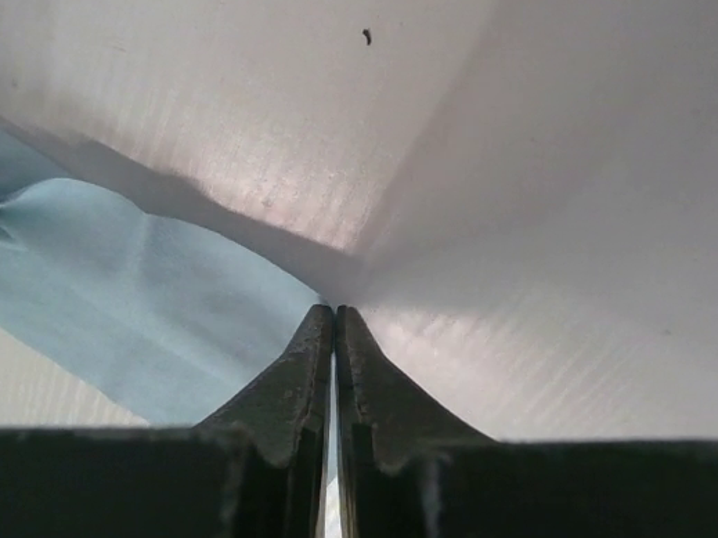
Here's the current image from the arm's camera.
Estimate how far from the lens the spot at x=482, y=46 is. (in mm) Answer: The photo places the spot at x=482, y=46 at a depth of 126 millimeters.
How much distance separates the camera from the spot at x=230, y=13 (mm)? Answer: The z-distance from the camera to the spot at x=230, y=13 is 134 millimeters.
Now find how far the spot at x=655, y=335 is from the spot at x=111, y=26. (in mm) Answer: The straight-line distance between the spot at x=111, y=26 and the spot at x=655, y=335 is 151 millimeters.
